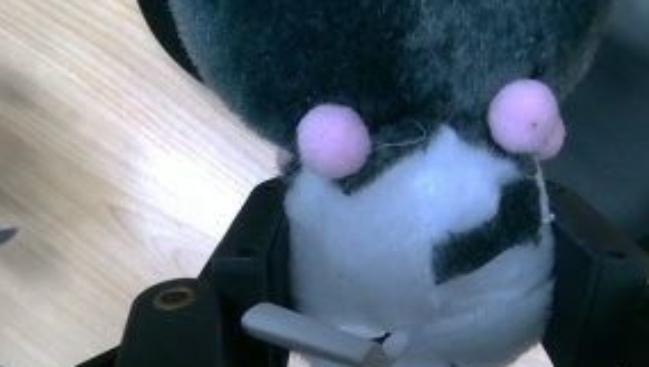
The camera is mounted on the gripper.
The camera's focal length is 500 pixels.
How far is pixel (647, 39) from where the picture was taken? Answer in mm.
210 mm.

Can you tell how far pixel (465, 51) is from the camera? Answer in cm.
6.8 cm.

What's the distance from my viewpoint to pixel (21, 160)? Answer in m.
0.307 m.

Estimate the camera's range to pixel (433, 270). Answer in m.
0.074 m.

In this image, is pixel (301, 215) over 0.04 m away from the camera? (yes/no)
Yes.

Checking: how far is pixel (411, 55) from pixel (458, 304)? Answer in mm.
39 mm.

